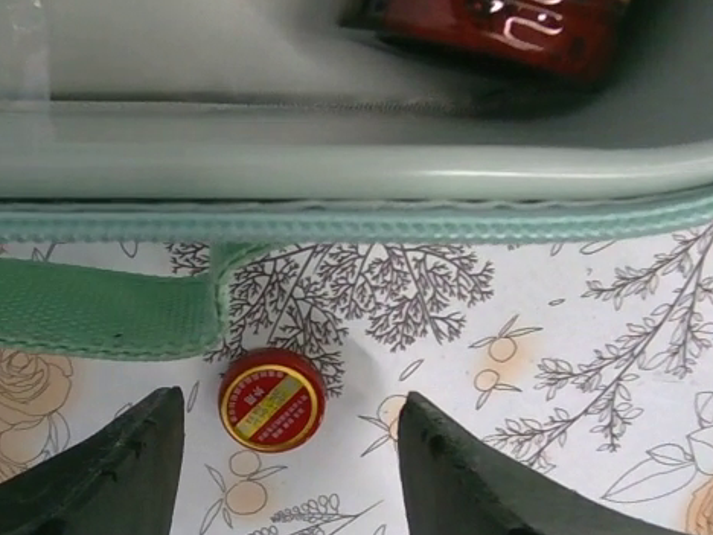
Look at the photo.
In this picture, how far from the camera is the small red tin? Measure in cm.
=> 15.6 cm
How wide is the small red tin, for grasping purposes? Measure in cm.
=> 2.5 cm
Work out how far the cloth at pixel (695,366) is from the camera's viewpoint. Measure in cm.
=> 16.5 cm
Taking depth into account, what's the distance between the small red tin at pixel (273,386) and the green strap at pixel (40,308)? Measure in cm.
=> 7.0 cm
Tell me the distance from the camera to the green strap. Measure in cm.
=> 9.6 cm
